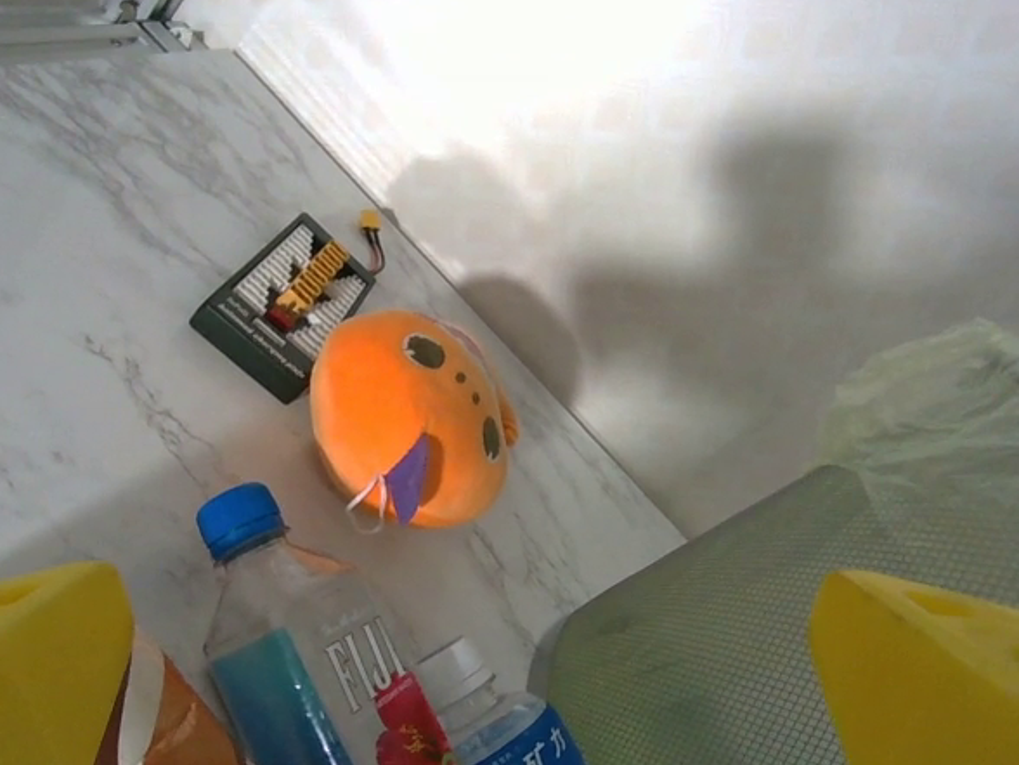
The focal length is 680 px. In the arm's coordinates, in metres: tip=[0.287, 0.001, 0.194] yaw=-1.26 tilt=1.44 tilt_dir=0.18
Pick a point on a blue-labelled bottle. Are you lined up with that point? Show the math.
Blue-labelled bottle: at (508, 741)
Where the gripper would land if lowered vertically: below the image
Error right in the image ~ 0.153 m
Error up in the image ~ 0.063 m
Image right, in the arm's axes = (cos(yaw), sin(yaw)) = (cos(-1.26), sin(-1.26)) = (0.306, -0.952)
Image up, in the arm's axes = (-sin(yaw), cos(yaw)) = (0.952, 0.306)
Move = error right * image right + error up * image up = 0.153 * (0.306, -0.952) + 0.063 * (0.952, 0.306) = (0.107, -0.126) m
Goal = tip + move = (0.287, 0.001) + (0.107, -0.126) = (0.394, -0.125) m
Length of the move = sqrt(0.107**2 + (-0.126)**2) = 0.165 m
Lined up (within 0.02 m)? 0.165 >= 0.02, so no
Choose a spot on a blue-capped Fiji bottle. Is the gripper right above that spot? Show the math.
Blue-capped Fiji bottle: at (285, 654)
Where the gripper would land if lowered vertically: below the image
Error right in the image ~ 0.051 m
Error up in the image ~ 0.064 m
Image right, in the arm's axes = (cos(yaw), sin(yaw)) = (cos(-1.26), sin(-1.26)) = (0.306, -0.952)
Image up, in the arm's axes = (-sin(yaw), cos(yaw)) = (0.952, 0.306)
Move = error right * image right + error up * image up = 0.051 * (0.306, -0.952) + 0.064 * (0.952, 0.306) = (0.077, -0.029) m
Goal = tip + move = (0.287, 0.001) + (0.077, -0.029) = (0.364, -0.028) m
Length of the move = sqrt(0.077**2 + (-0.029)**2) = 0.082 m
Lined up (within 0.02 m)? 0.082 >= 0.02, so no
